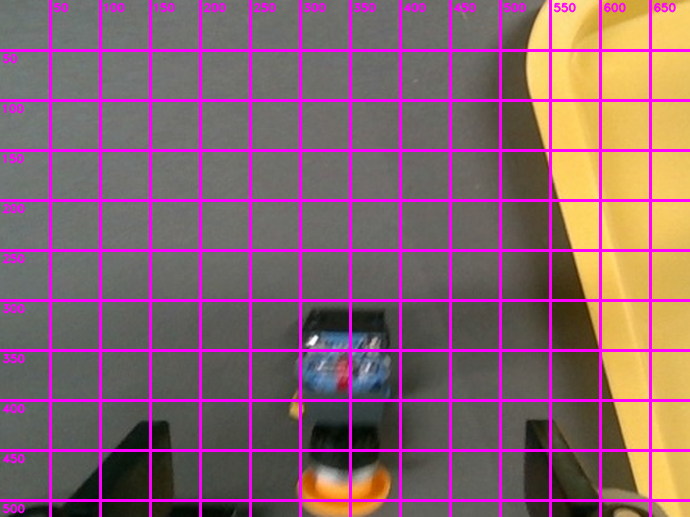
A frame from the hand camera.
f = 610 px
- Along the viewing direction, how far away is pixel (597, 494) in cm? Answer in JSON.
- {"value_cm": 11.6}
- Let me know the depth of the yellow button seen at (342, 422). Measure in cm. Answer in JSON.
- {"value_cm": 24.5}
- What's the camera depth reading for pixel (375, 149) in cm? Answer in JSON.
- {"value_cm": 24.4}
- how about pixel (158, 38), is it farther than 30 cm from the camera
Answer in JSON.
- {"value": false}
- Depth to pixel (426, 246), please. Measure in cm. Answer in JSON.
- {"value_cm": 25.3}
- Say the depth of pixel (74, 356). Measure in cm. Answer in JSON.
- {"value_cm": 27.2}
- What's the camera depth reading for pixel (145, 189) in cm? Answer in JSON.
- {"value_cm": 25.1}
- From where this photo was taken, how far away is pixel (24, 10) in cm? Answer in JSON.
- {"value_cm": 23.5}
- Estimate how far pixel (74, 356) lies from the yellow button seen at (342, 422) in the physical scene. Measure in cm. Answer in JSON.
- {"value_cm": 12.2}
